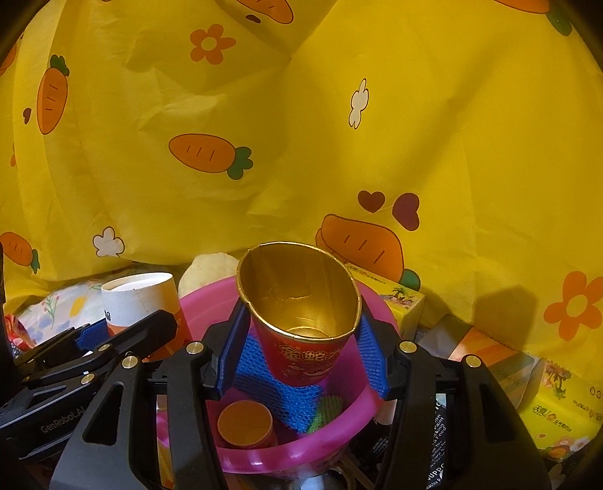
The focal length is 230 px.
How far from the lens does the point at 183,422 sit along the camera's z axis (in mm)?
44

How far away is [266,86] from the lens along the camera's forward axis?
14.38 inches

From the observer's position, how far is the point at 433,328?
0.790ft

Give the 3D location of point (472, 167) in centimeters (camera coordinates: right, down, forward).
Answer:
(17.9, -8.2, 18.1)

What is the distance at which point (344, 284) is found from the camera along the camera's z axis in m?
0.133

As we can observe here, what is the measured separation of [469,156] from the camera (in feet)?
0.588

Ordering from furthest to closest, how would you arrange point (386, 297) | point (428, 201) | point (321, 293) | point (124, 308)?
point (386, 297), point (428, 201), point (321, 293), point (124, 308)

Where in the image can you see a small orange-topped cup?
[245, 422]

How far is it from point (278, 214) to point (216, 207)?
132 millimetres

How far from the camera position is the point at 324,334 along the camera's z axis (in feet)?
0.500

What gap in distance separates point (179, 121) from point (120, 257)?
278 millimetres

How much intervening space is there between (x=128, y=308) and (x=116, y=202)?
0.339m

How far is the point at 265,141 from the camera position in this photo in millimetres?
419

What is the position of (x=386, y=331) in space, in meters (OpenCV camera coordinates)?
(0.036, 0.035, 0.088)

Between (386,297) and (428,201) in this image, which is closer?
(428,201)

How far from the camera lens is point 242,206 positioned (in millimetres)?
477

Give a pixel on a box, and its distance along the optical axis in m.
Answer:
[392, 298], 0.282 m

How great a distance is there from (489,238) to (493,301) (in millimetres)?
77

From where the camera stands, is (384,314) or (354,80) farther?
(354,80)

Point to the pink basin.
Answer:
(294, 456)
